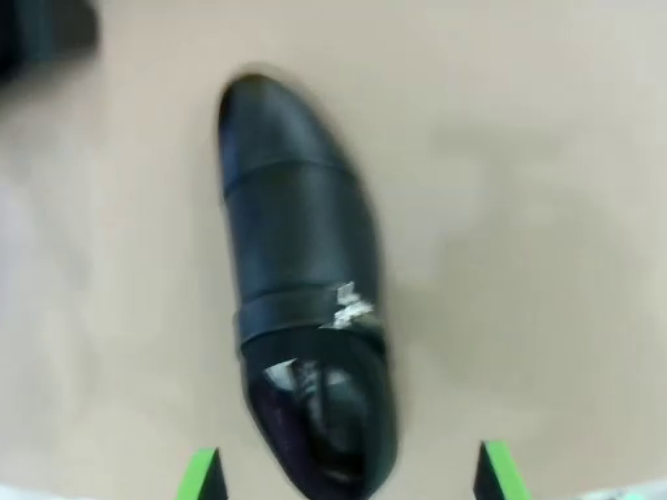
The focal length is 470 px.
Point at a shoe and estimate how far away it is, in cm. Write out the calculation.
Position in the image: (302, 279)
Opposite edges: (237, 300), (380, 285)
Apparent span = √((380 - 237)² + (300 - 285)²) = 144 px
True span ≈ 8.0 cm
Distance = focal length × true span / apparent span = 470 × 8.0 / 144 = 26.1 cm
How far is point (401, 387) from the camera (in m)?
0.33
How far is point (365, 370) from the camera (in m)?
0.24
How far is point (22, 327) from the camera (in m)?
0.38
